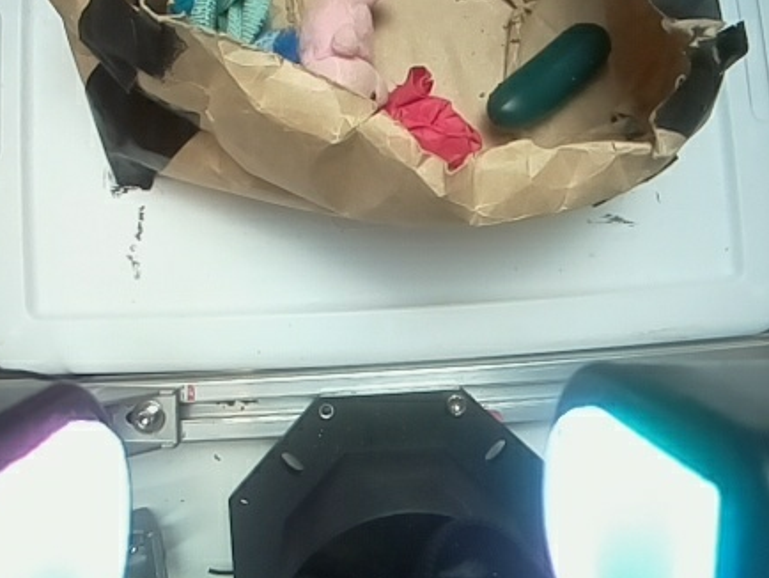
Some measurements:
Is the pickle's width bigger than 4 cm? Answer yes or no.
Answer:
no
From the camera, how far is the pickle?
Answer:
roughly 27.4 cm
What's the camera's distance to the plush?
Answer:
roughly 26.0 cm
